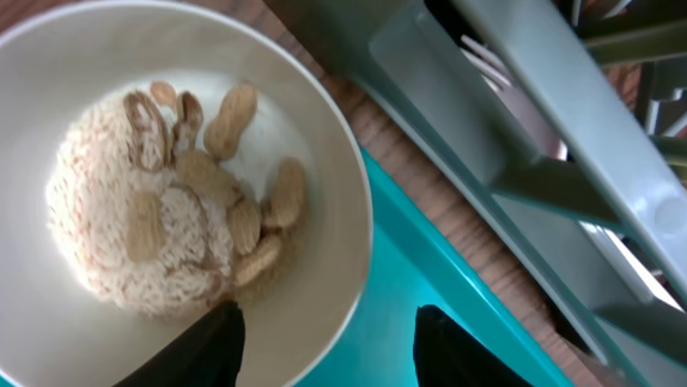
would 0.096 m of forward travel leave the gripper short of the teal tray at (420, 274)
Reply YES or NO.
NO
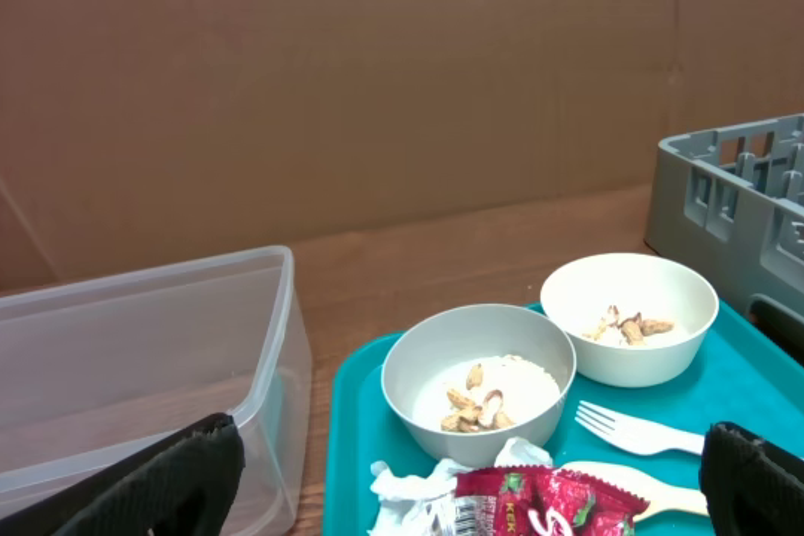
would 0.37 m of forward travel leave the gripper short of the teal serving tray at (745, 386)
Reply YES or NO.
NO
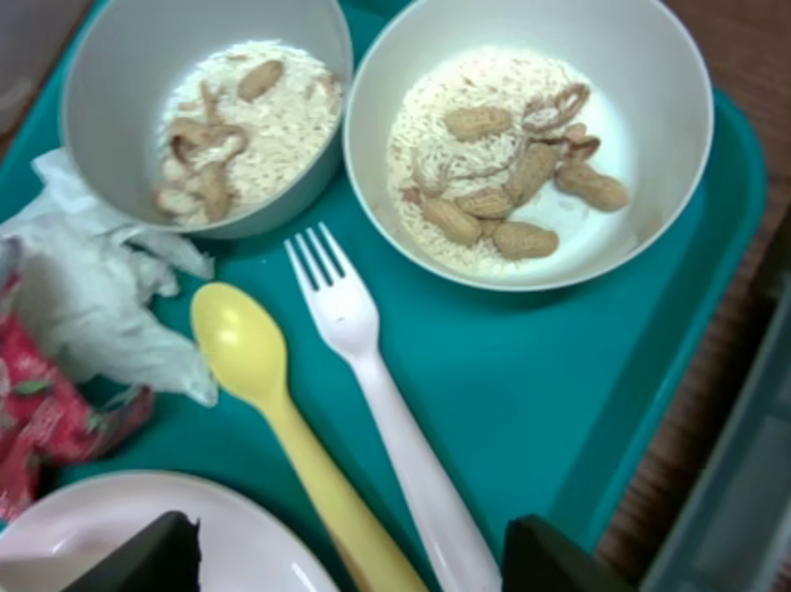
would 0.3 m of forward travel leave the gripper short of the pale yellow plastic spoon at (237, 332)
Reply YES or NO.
NO
